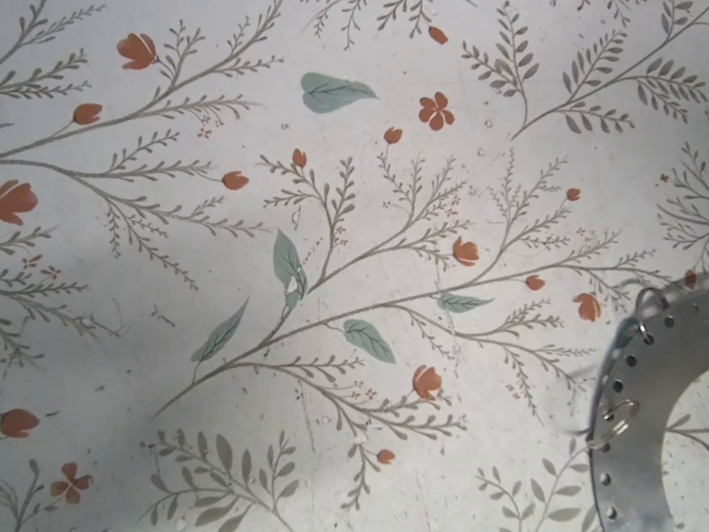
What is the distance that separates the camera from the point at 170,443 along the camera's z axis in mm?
164

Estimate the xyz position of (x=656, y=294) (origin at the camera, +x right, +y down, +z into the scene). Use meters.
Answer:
(0.128, 0.012, 0.222)

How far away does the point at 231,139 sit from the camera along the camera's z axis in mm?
200

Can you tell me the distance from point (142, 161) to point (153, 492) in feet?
0.38

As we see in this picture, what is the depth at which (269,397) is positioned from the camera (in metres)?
0.17

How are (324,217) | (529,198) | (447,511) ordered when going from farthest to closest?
(529,198)
(324,217)
(447,511)

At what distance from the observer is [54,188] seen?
0.18 m

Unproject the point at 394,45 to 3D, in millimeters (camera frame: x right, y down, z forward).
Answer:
(17, -91, 229)

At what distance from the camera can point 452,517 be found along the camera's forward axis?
17.7cm

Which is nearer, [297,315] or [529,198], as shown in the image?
[297,315]

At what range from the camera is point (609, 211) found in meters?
0.23

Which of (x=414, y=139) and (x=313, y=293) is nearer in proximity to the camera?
(x=313, y=293)

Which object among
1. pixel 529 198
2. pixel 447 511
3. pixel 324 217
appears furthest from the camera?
pixel 529 198

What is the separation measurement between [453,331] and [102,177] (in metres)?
0.15

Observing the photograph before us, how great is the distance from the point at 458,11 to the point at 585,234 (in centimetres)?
11.2

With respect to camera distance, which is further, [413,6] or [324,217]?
[413,6]

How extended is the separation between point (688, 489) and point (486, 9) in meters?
0.21

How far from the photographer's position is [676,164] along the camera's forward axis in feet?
0.80

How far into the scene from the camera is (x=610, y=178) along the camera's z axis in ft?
0.77

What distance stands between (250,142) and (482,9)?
0.421 feet

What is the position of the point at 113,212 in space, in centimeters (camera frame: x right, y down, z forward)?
(-9.1, -1.8, 18.1)

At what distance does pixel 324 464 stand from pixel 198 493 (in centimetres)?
4.5

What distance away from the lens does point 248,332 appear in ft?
0.59
